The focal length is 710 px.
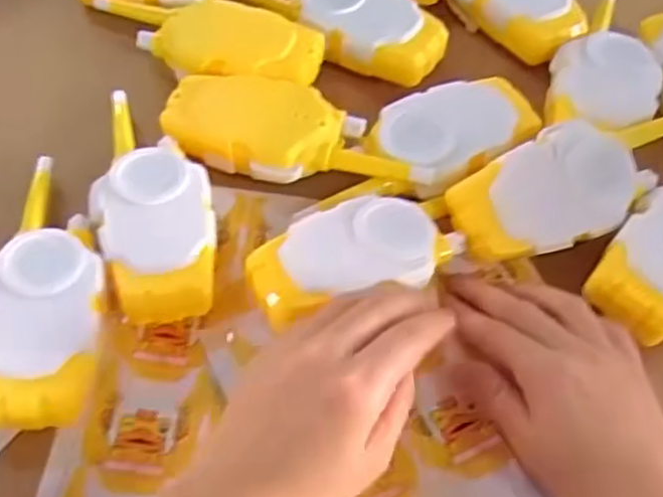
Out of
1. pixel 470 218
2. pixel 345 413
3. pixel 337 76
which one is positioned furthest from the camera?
pixel 337 76

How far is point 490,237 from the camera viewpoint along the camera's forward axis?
41.2 cm

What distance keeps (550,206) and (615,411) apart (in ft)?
0.411

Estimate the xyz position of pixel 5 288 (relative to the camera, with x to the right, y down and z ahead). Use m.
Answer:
(-0.167, 0.020, 0.353)

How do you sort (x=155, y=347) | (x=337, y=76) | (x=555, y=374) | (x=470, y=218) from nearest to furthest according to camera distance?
1. (x=555, y=374)
2. (x=155, y=347)
3. (x=470, y=218)
4. (x=337, y=76)

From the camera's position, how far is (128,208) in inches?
15.44

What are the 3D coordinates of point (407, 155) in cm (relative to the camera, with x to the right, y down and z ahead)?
(4.6, -5.6, 44.1)

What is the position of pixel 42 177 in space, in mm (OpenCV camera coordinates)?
(-173, -43, 417)

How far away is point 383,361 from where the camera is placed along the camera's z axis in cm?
30.3

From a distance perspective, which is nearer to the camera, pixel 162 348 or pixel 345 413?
pixel 345 413

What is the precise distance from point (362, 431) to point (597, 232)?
0.207 meters

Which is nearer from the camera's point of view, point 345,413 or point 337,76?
point 345,413

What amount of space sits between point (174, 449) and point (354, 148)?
21.3 cm

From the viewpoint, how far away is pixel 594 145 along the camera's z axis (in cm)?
42.8

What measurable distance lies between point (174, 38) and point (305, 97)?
107 mm

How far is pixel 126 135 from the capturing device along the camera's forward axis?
1.469ft

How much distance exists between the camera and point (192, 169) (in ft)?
1.364

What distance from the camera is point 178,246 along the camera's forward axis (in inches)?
15.06

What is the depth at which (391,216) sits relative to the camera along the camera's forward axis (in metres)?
0.405

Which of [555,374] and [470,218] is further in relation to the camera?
[470,218]

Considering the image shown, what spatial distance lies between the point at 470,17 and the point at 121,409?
0.377m

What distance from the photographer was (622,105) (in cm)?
47.2

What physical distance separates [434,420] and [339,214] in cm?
12.3
